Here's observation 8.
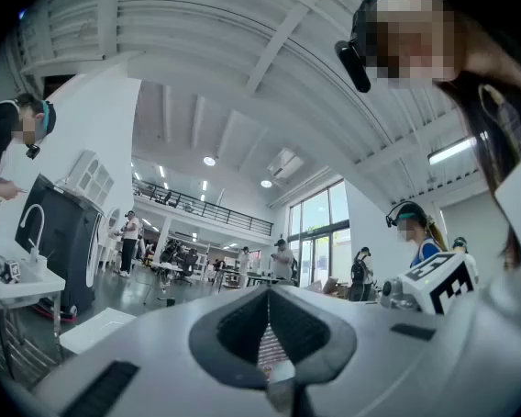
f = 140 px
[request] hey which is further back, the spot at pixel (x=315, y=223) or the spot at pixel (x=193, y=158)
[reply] spot at pixel (x=193, y=158)
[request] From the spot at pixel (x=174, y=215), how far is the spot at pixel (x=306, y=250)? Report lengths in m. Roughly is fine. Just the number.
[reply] 5.7
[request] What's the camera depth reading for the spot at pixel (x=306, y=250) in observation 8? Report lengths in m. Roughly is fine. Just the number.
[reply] 5.2
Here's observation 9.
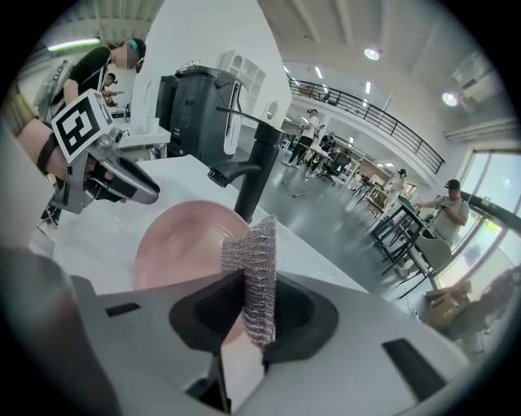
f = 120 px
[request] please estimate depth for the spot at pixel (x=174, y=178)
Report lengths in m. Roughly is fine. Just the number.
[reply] 0.3
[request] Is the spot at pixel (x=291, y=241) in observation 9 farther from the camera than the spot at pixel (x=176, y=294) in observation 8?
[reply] no
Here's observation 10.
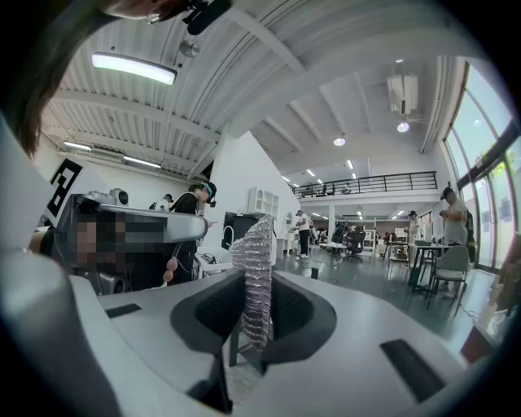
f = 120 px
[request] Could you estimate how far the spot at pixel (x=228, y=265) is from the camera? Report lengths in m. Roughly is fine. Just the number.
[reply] 1.0
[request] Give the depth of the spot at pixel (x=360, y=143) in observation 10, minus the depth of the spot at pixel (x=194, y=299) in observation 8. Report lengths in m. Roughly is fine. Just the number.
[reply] 2.0
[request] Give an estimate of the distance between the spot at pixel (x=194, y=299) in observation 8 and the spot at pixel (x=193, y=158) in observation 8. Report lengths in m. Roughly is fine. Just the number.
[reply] 6.1
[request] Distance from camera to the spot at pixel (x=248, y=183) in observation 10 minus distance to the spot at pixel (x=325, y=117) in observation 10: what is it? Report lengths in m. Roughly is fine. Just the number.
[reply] -1.2
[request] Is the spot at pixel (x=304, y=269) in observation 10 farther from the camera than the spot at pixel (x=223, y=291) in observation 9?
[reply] yes
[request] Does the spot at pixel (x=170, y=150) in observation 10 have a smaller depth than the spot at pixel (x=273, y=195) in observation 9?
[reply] no
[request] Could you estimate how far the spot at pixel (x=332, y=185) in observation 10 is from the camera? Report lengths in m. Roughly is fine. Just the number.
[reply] 5.8
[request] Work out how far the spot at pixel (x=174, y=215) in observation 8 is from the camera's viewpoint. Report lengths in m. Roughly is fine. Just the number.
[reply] 5.4
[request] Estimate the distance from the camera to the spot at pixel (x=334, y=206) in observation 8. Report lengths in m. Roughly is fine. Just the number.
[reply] 4.6
